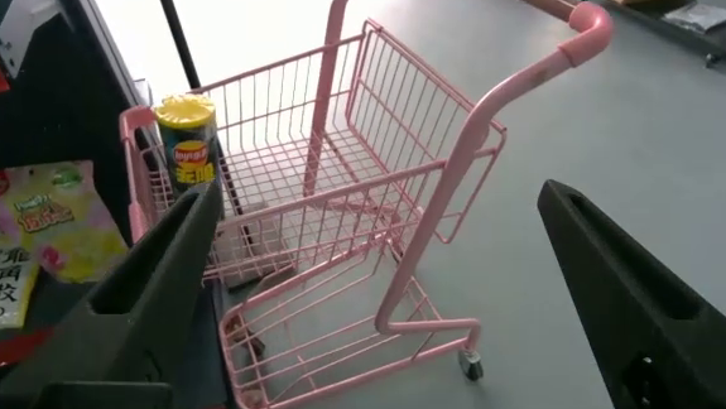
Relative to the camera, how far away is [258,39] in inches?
98.33

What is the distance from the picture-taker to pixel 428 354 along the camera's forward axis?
1.039 metres

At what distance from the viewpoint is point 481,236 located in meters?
1.512

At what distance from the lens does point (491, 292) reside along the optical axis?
4.495ft

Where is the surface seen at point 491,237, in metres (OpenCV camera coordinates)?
(0.458, 0.121, 1.510)

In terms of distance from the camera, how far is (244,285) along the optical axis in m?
1.224

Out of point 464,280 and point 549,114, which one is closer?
point 464,280

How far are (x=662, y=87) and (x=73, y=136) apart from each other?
2688 mm

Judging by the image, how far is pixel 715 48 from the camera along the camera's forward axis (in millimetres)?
2407

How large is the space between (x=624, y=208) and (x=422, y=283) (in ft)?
3.021

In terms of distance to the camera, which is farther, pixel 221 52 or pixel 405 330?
pixel 221 52

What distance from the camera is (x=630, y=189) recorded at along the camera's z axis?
5.742 ft

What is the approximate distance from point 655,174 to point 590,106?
0.492m

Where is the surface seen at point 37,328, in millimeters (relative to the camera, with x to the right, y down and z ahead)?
(-507, 193, 615)

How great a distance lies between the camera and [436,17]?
9.342 feet

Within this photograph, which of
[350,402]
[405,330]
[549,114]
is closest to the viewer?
[405,330]

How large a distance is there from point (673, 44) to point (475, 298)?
230.3 cm

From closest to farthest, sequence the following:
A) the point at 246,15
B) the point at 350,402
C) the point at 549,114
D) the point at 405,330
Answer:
the point at 405,330 < the point at 350,402 < the point at 549,114 < the point at 246,15

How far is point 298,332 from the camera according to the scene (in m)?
1.199

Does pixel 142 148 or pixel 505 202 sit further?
pixel 505 202

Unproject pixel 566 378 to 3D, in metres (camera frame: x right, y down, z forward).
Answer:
(0.573, 0.493, 1.191)

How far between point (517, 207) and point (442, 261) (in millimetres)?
405

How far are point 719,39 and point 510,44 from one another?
1.096m
